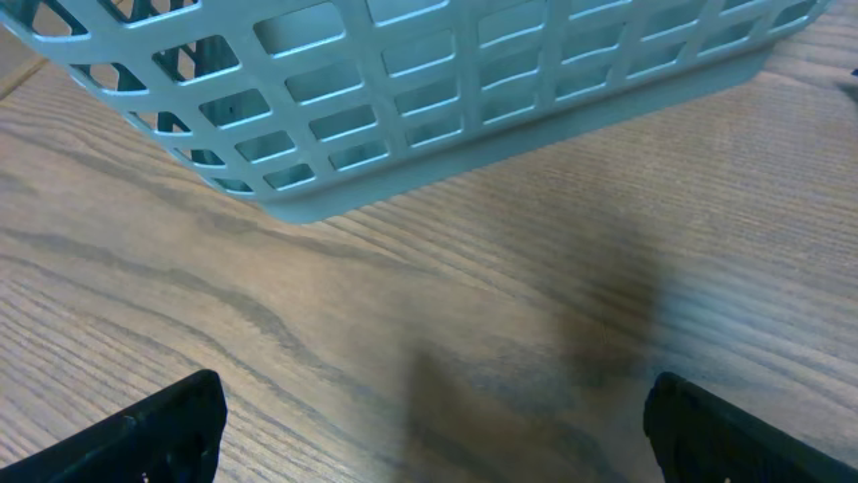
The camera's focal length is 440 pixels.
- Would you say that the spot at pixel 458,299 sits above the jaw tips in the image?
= yes
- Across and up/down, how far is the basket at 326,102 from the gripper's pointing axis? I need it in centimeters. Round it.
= left: 4, then up: 5
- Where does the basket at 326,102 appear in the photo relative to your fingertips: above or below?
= above
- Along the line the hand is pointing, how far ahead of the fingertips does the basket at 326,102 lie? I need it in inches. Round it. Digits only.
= 4
